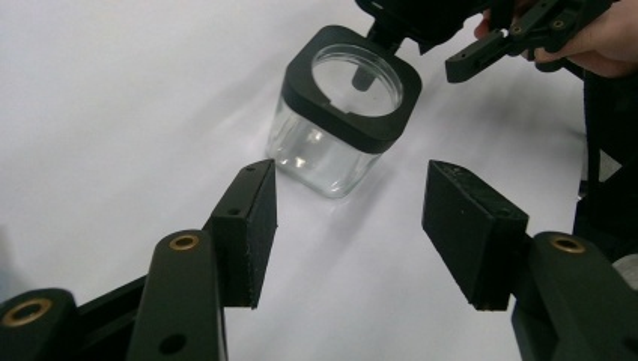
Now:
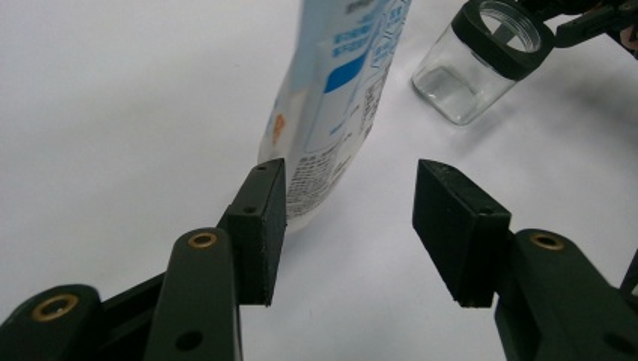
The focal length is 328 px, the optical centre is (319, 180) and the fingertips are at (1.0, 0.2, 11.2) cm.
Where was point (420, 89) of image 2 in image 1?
[280, 163]
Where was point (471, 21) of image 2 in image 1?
[300, 92]
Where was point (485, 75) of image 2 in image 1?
[344, 149]
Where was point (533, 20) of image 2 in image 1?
[389, 59]
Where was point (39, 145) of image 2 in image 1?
out of view
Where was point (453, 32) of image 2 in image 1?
[286, 104]
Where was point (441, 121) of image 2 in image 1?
[314, 198]
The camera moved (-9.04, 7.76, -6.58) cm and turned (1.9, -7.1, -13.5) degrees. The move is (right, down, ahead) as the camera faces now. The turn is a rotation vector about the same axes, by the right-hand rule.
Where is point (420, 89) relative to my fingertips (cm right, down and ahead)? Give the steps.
Match in image 1: (280, 163)
Lens distortion: small
Without the rotation = (280, 163) rotated by (-1.9, 7.1, 13.5) degrees = (324, 170)
Parallax in x = 324 − 420 = -96 px
Pixels from centre = 324 − 319 = 5 px
Depth = (focal length × move right − pixels from centre × move ahead) / parallax = (328 × (-9.04) − 5 × (-6.58)) / (-96) = (-2965.12 − (-32.9)) / (-96) = -2932.22 / (-96) = 30.5 cm
Right of the camera = (x − centre x) × depth / focal length = (420 − 319) × 30.5 / 328 = 9.4 cm
Down from the camera = (y − centre y) × depth / focal length = (89 − 180) × 30.5 / 328 = -8.5 cm
Offset = (right, down, depth) − fingertips = (9.4, -8.5, 30.5) − (1.0, 0.2, 11.2) = (8.4, -8.7, 19.3) cm
Between the fingers? no
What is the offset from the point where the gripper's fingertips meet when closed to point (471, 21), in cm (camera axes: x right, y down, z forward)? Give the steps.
Match in image 1: (300, 92)
Lens distortion: small
Without the rotation = (300, 92) rotated by (-1.9, 7.1, 13.5) degrees = (360, 106)
Parallax in x = 360 − 471 = -111 px
Pixels from centre = 360 − 319 = 41 px
Depth = (focal length × move right − pixels from centre × move ahead) / parallax = (328 × (-9.04) − 41 × (-6.58)) / (-111) = (-2965.12 − (-269.78)) / (-111) = -2695.34 / (-111) = 24.3 cm
Right of the camera ≈ 11.4 cm
Down from the camera ≈ -11.9 cm
Offset = (right, down, depth) − fingertips = (11.4, -11.9, 24.3) − (1.0, 0.2, 11.2) = (10.4, -12.1, 13.1) cm
Between the fingers? no
